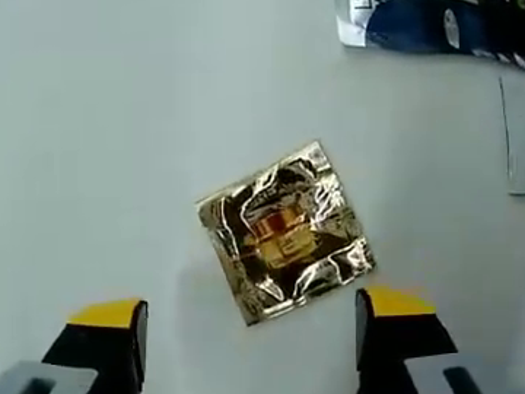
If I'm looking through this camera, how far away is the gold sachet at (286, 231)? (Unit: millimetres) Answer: 131 millimetres
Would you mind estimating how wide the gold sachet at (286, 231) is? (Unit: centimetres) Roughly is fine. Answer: 6 centimetres
